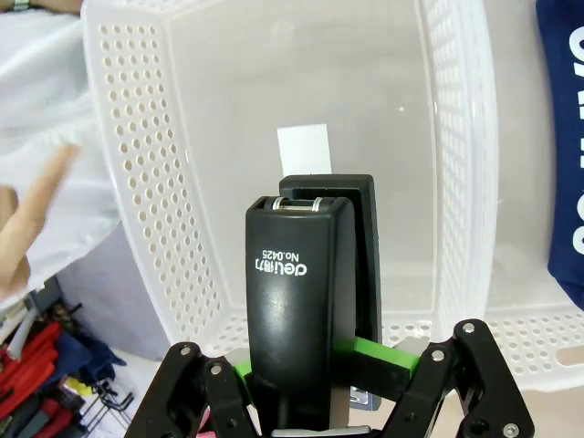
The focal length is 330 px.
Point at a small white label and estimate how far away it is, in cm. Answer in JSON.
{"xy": [303, 151], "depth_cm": 22.6}
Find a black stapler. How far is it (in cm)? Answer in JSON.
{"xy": [294, 319], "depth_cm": 9.1}
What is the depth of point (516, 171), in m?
0.185
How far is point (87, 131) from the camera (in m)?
0.293
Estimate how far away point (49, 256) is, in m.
0.316
